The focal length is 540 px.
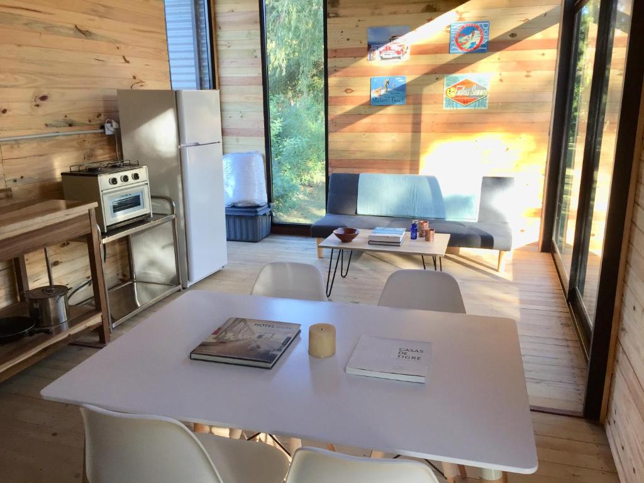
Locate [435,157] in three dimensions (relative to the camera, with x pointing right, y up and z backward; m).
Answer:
(1.13, 0.84, -5.34)

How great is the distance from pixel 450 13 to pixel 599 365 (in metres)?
3.73

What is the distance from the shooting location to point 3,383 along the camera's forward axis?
2.92m

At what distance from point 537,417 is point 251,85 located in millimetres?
4530

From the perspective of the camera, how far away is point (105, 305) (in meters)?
3.34

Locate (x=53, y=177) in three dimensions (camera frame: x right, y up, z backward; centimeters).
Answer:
(-181, 43, -361)

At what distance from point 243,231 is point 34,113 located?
2.65 meters

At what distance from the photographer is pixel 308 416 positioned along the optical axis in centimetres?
137

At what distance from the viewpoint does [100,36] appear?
394cm

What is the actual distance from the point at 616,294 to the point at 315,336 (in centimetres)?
139

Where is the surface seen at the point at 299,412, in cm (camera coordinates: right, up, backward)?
(-6, -44, -138)

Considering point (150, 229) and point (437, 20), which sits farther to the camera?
point (437, 20)

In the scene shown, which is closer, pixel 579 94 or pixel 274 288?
pixel 274 288

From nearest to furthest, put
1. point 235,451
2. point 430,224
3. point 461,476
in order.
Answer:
1. point 235,451
2. point 461,476
3. point 430,224

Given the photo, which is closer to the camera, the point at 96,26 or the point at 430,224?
the point at 96,26

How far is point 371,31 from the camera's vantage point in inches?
206

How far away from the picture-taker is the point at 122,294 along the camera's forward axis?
160 inches

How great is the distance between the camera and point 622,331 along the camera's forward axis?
7.24 ft

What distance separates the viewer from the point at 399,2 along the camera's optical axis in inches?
201

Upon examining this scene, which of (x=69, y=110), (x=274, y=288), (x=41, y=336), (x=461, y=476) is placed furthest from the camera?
(x=69, y=110)

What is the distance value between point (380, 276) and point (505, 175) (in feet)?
5.53

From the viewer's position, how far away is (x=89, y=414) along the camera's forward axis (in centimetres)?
133

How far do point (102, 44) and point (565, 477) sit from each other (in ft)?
13.0
